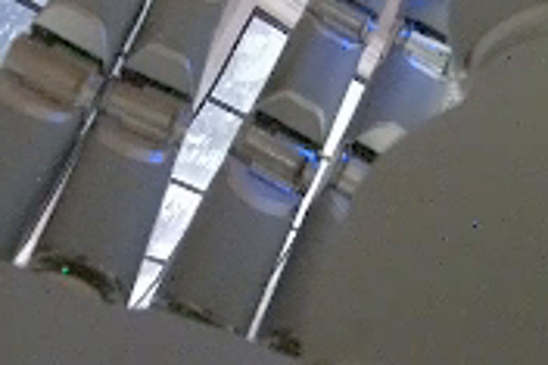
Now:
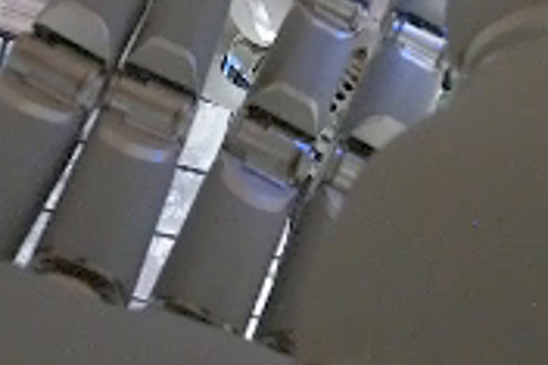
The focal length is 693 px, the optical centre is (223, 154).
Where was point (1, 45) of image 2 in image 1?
out of view
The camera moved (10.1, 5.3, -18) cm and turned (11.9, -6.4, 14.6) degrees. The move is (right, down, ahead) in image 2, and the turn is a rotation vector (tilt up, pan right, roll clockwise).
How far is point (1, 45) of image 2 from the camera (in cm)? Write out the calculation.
Same point in image 1: out of view, so can't triangulate
Depth by eye ~ 58.6 cm
